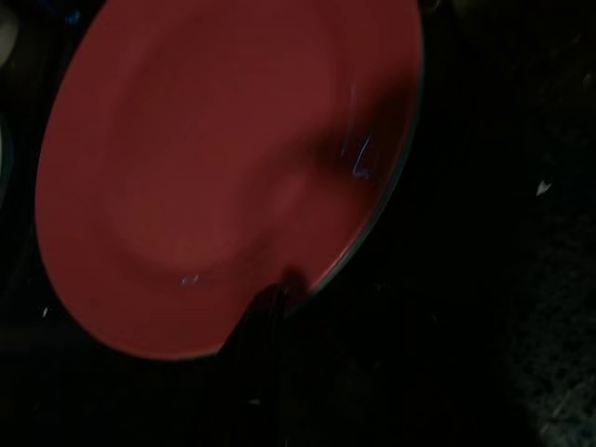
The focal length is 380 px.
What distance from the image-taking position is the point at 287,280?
0.12 meters

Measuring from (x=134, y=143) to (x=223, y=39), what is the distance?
0.08 metres

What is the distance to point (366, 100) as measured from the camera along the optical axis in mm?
126

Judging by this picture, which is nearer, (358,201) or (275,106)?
(358,201)

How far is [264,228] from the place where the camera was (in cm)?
14.6

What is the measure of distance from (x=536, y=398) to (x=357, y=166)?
0.09m

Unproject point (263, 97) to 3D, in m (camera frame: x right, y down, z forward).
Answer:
(-0.016, -0.053, 0.161)

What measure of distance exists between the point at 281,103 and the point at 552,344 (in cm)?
12.4

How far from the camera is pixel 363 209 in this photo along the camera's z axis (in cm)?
11.2

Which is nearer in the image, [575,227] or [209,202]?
[575,227]

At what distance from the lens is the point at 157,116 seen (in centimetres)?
21.1

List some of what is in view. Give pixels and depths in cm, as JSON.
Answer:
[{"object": "plate", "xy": [224, 168], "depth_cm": 16.4}]

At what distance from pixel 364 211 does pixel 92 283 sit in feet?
0.48

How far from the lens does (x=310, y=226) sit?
0.13 m

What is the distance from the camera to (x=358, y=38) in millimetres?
132

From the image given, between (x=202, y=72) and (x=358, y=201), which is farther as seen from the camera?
(x=202, y=72)

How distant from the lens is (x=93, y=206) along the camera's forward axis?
209 mm

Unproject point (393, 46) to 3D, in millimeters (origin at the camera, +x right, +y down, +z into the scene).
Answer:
(29, -56, 119)
